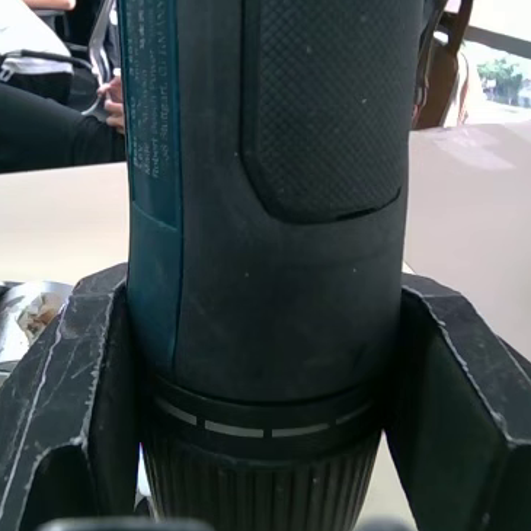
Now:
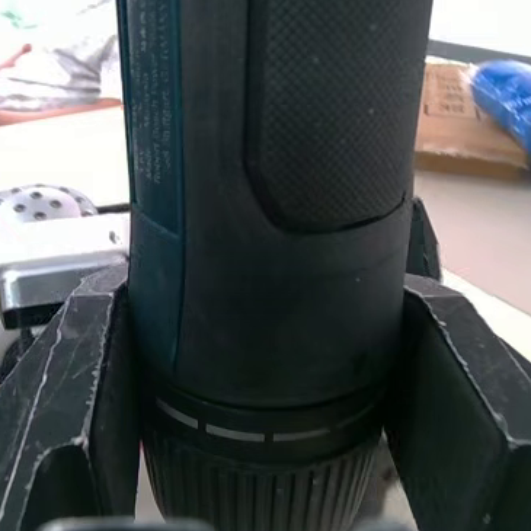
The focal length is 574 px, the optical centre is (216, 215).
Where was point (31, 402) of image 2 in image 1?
on the gripper
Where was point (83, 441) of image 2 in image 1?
on the gripper
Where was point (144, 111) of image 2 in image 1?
on the gripper
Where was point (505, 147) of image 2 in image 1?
out of view
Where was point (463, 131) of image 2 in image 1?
out of view
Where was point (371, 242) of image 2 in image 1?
on the gripper
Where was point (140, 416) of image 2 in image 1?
on the gripper
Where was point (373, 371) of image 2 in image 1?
on the gripper
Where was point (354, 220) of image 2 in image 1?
on the gripper
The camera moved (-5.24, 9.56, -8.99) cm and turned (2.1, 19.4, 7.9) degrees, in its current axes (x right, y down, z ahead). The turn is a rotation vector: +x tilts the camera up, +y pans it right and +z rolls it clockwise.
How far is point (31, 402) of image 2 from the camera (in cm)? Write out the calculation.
Same point in image 1: it moves with the camera, so can't triangulate
Depth by eye ≈ 6.1 cm
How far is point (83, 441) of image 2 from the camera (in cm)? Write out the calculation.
Same point in image 1: it moves with the camera, so can't triangulate
Depth by eye ≈ 5.7 cm
